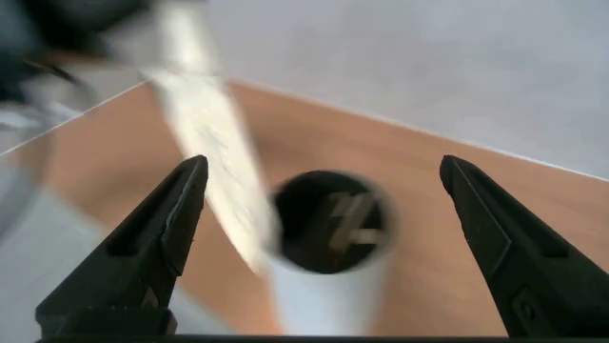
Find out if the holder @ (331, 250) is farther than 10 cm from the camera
yes
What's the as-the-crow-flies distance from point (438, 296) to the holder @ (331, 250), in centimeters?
23.5 cm or so.
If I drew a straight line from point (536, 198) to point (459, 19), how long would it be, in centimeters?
36.4 cm
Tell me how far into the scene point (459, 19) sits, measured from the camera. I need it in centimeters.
I'd say 57.6 cm.
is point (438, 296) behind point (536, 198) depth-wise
no
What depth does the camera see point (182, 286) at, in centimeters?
50.6 cm or so.
